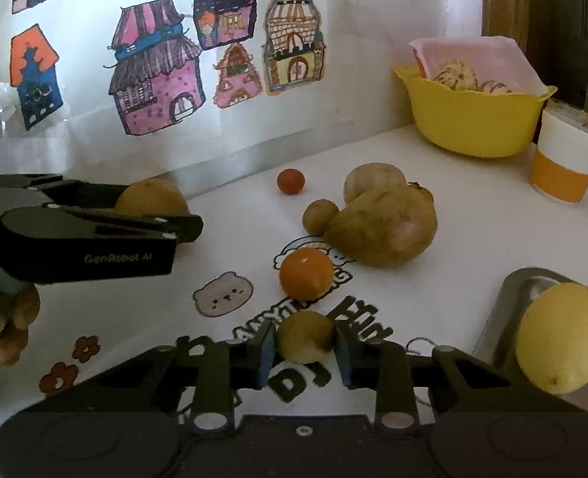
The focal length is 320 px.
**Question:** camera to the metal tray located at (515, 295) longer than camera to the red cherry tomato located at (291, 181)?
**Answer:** no

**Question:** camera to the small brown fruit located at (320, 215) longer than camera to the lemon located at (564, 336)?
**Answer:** yes

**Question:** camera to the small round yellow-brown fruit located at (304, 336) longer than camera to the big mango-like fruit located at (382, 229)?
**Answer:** no

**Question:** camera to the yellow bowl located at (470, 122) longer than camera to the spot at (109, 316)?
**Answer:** yes

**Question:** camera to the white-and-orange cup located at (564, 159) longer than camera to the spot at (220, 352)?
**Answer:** yes

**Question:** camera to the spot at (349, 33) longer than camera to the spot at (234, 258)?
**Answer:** yes

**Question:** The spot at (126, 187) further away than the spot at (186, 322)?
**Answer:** yes

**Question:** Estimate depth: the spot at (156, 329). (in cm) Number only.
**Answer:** 17.6

